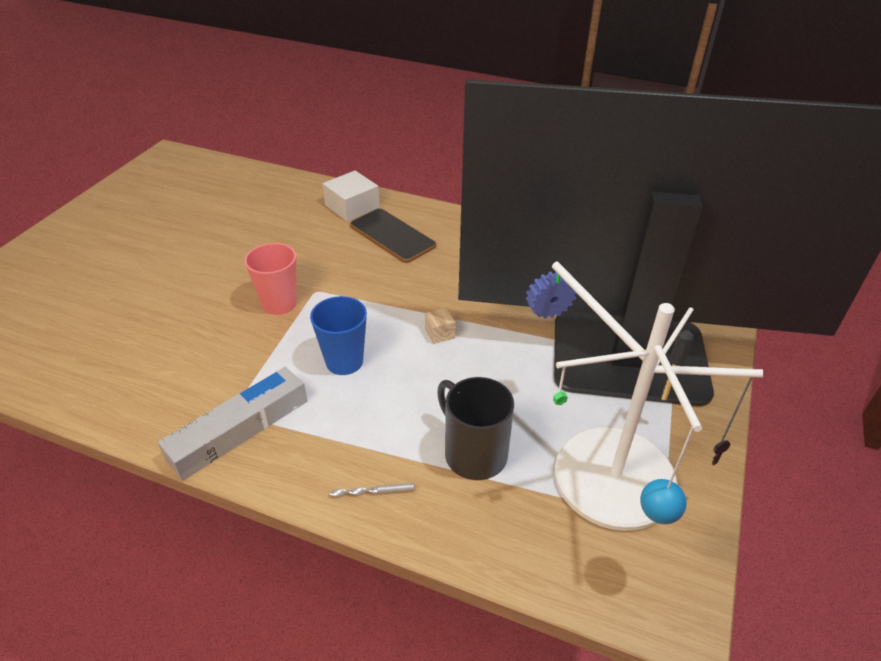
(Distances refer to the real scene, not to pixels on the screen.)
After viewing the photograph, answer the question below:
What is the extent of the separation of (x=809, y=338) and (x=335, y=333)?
6.319ft

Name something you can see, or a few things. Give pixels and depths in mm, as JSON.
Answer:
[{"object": "ball", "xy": [663, 501], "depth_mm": 633}, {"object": "block", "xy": [440, 325], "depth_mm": 994}]

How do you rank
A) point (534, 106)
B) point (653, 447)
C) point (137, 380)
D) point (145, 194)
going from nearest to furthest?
1. point (534, 106)
2. point (653, 447)
3. point (137, 380)
4. point (145, 194)

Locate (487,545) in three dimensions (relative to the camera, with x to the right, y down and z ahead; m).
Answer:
(0.053, 0.245, 0.772)

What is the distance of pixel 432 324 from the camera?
995 millimetres

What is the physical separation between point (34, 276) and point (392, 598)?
1022 mm

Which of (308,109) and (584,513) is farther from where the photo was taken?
(308,109)

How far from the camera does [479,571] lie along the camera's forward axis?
0.749m

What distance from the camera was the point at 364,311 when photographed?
36.61 inches

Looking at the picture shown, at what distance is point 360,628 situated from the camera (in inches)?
60.46

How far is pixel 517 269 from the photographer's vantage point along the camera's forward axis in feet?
2.994

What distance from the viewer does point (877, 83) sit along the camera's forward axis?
312.8 centimetres

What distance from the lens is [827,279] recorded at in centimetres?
85.5

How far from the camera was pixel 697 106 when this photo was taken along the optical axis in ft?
2.403

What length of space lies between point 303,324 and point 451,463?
352 millimetres

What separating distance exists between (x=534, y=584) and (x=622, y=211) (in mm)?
449

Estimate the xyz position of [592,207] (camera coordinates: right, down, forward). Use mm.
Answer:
(188, -151, 833)

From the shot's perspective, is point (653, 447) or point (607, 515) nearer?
point (607, 515)
